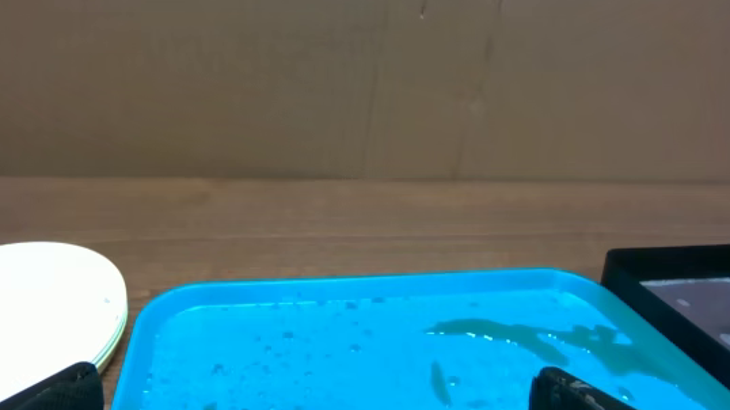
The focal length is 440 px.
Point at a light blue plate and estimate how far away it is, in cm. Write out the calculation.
Position in the image: (346, 376)
Edges: (122, 375), (700, 368)
Apparent size = √((700 − 122)² + (375 − 368)²) = 578 px
Actual size ≈ 40.9 cm
Depth = focal length × actual size ÷ apparent size = 440 × 40.9 ÷ 578 = 31.1 cm
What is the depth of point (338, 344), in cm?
33.8
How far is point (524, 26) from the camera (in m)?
0.546
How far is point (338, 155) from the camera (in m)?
0.610
